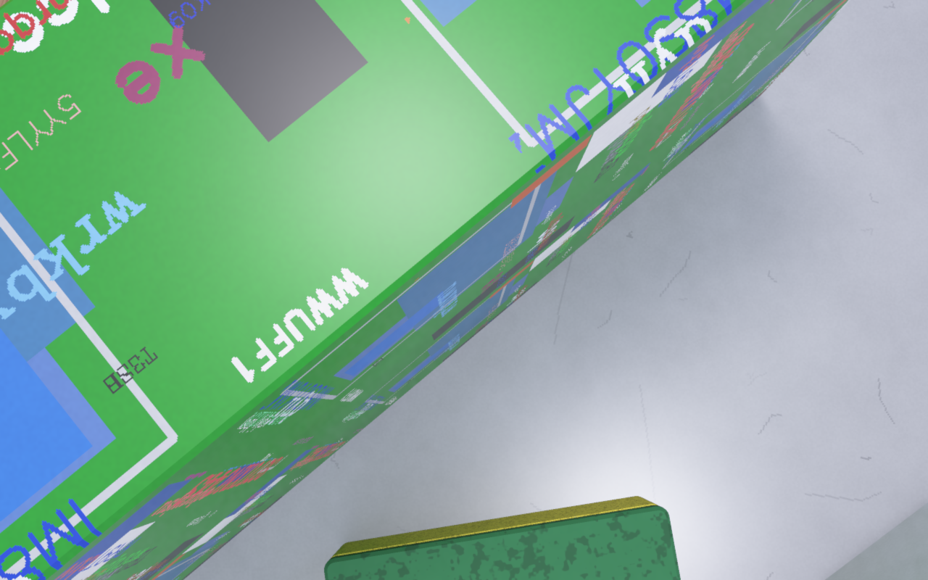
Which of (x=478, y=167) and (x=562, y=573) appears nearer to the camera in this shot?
(x=478, y=167)

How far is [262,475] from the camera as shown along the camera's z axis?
0.192 meters

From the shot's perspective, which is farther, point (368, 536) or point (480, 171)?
point (368, 536)

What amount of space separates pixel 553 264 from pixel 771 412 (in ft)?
0.277

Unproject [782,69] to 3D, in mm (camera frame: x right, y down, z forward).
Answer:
(93, -64, 286)

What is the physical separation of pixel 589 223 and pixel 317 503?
0.123 meters

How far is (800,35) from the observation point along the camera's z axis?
22.3 cm

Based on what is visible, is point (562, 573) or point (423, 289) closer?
point (423, 289)

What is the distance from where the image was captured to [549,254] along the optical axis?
245 mm

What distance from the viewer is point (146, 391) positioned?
0.113 m

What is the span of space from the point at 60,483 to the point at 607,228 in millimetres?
224

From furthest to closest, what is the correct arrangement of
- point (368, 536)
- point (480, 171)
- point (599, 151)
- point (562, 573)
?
point (368, 536)
point (562, 573)
point (599, 151)
point (480, 171)

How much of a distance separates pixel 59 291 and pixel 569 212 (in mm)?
101

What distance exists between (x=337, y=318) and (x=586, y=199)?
0.287 ft

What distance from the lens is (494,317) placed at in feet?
0.980

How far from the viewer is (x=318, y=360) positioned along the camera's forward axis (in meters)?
0.118

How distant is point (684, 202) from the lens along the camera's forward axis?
0.313m

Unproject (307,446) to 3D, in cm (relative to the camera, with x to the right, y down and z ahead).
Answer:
(-3.4, 3.4, 21.1)

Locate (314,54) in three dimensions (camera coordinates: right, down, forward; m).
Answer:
(-0.018, -0.028, 0.118)

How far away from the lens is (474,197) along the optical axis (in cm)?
11.5

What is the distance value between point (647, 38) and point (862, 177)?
22.3 centimetres

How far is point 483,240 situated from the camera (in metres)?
0.132

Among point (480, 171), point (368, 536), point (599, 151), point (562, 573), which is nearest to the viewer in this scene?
point (480, 171)
